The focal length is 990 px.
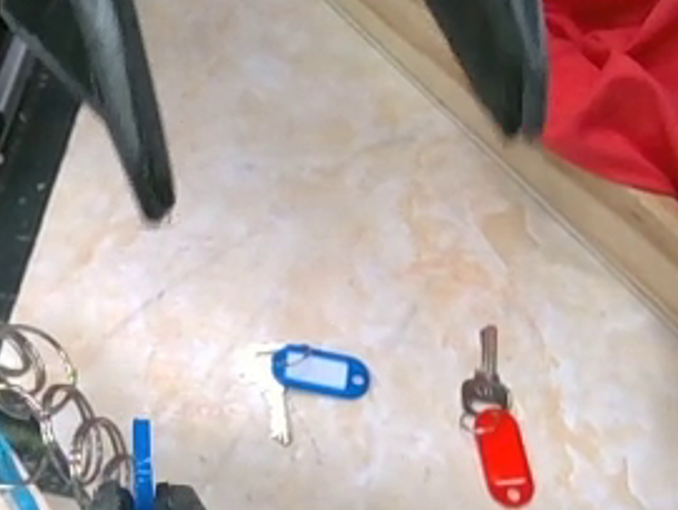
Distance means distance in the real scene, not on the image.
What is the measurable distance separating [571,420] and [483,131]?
17.3cm

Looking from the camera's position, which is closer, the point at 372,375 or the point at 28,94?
the point at 372,375

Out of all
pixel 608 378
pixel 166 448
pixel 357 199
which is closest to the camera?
pixel 166 448

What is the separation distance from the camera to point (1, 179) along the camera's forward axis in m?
0.523

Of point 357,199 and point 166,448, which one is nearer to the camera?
point 166,448

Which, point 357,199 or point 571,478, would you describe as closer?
point 571,478

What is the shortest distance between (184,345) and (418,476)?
0.420 feet

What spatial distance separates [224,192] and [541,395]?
0.194 metres

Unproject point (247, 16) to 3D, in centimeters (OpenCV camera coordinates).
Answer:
(-5.7, -14.3, 61.1)

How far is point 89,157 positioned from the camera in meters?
0.534

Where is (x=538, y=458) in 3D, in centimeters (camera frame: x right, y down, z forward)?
(9.3, 9.7, 47.8)

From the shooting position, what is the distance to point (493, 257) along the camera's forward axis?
0.540 metres

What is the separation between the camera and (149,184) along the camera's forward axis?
0.133 metres

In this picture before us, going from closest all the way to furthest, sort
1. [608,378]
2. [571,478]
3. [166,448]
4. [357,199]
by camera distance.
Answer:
1. [166,448]
2. [571,478]
3. [608,378]
4. [357,199]

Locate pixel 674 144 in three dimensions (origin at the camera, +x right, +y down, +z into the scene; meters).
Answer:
(0.155, -0.050, 0.502)

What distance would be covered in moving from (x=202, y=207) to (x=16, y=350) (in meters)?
0.128

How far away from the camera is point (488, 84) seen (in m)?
0.152

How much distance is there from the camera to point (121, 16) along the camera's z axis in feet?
0.440

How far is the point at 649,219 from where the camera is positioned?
51.1 cm

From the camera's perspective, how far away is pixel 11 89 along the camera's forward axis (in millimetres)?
553

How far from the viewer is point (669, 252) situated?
51.0 centimetres

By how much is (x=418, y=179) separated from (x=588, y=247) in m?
0.097

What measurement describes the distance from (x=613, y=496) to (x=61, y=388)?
0.867 feet
